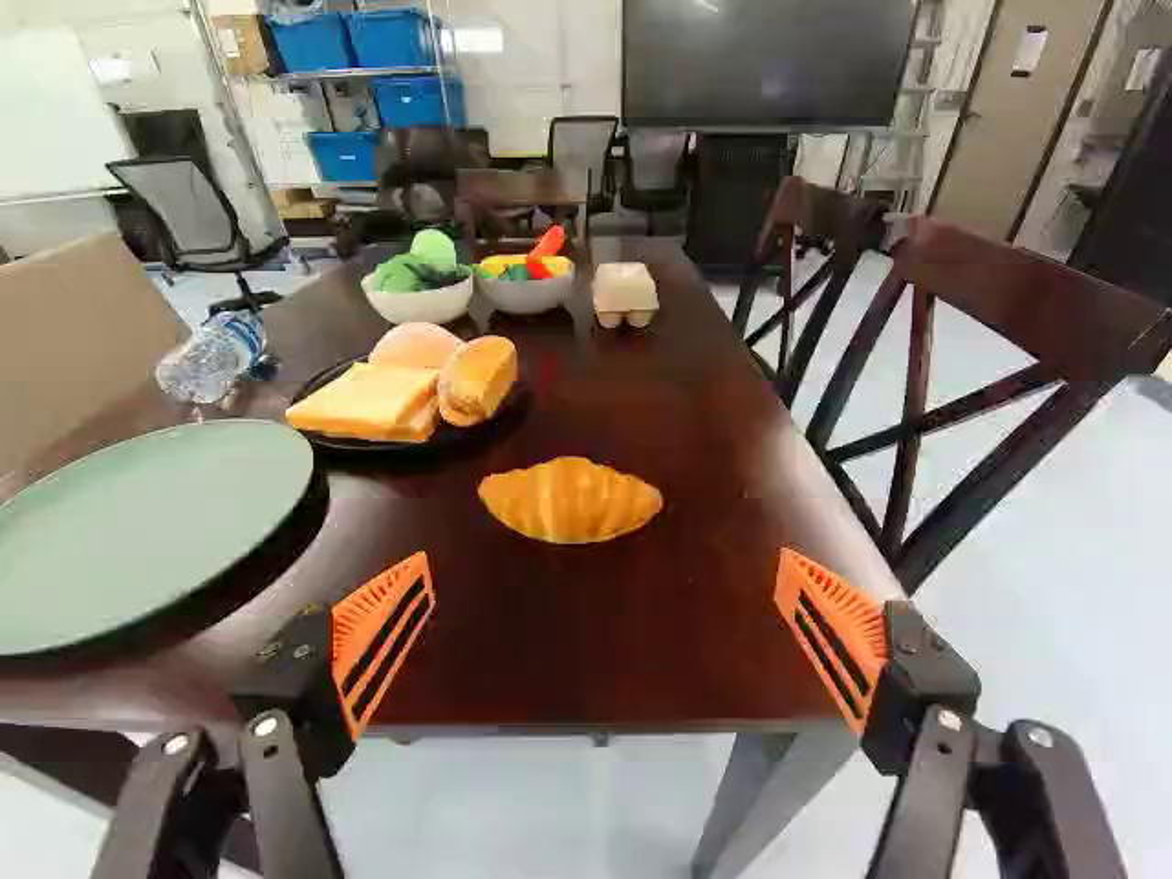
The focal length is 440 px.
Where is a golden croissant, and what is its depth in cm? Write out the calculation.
Pixel: (568, 499)
Edges: (482, 499), (661, 499)
Span in pixels = 661 - 482 = 179 px
True span ≈ 13.9 cm
Depth = focal length × true span / span in pixels = 440 × 13.9 / 179 = 34.2 cm
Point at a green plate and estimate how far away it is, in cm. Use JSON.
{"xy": [132, 526], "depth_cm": 34.1}
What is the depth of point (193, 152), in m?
3.384
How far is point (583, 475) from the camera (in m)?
0.329
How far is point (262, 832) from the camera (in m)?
0.084
